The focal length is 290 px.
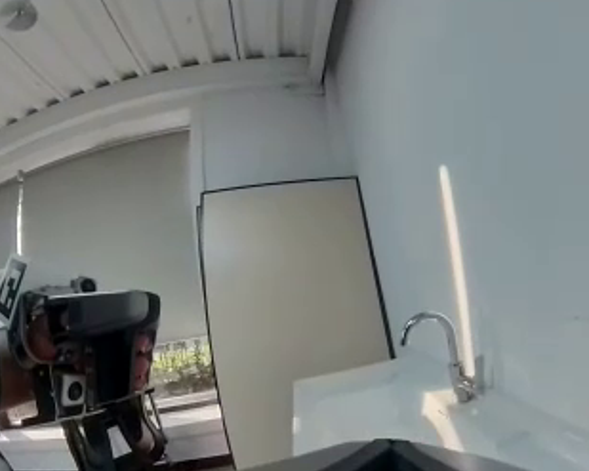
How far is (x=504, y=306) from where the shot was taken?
0.500 m

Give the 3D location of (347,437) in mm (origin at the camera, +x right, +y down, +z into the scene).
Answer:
(102, 490, 587)

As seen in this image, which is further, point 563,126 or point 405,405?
point 405,405

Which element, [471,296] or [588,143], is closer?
[588,143]

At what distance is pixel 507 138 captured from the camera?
0.478 metres

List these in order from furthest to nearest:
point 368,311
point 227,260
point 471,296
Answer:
point 227,260 → point 368,311 → point 471,296

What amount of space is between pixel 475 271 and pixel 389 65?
0.945m

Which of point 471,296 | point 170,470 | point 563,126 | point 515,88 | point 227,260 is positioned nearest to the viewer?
point 563,126

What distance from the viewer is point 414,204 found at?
0.971 meters

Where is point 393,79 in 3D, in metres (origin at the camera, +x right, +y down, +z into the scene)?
(0.351, -0.642, 1.080)

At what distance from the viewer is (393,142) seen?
1129 millimetres

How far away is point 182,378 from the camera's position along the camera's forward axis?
7.407ft

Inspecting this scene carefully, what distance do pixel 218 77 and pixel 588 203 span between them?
256.1 centimetres

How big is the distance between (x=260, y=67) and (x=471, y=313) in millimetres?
2406

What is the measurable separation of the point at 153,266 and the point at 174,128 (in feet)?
3.702

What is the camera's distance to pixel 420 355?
3.305 feet

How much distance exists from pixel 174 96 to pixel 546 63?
8.348 ft

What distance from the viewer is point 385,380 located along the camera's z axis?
3.015 ft

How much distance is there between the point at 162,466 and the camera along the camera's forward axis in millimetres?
1827

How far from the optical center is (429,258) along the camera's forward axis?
0.876 metres

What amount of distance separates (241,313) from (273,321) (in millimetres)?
174

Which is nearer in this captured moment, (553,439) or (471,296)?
(553,439)

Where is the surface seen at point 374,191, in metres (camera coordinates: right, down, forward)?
(0.391, -0.231, 1.438)
